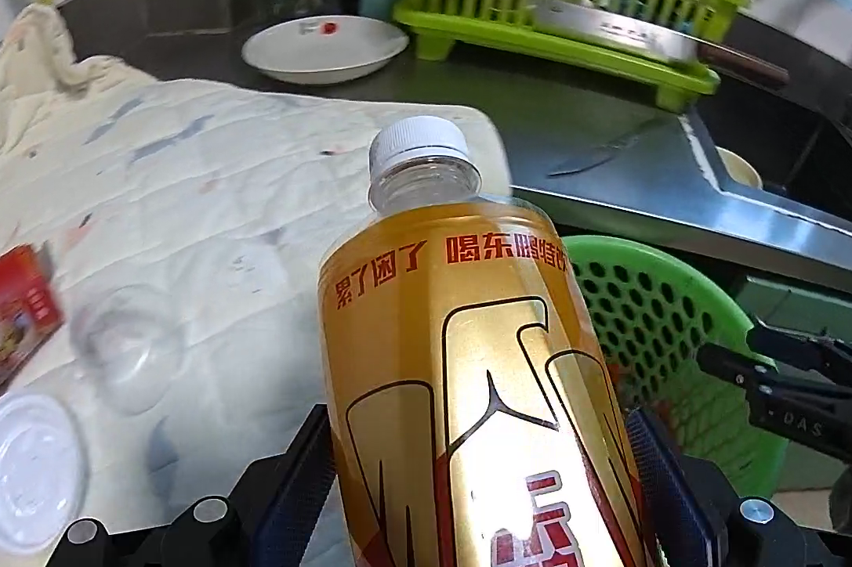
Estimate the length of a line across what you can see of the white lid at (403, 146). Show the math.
Physical size ≈ 2.4 cm
Edge pixels: (369, 154), (462, 134)
Apparent size = sqrt((462 - 369)^2 + (154 - 134)^2) = 95 px
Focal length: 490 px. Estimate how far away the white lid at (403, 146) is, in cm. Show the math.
Depth = focal length * physical size / apparent size = 490 * 2.4 / 95 = 12.4 cm
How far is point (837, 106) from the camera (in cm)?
71.4
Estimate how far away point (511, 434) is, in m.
0.077
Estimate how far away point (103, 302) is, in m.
0.236
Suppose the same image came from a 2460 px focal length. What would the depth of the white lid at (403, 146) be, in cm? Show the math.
Depth = focal length * physical size / apparent size = 2460 * 2.4 / 95 = 62.1 cm
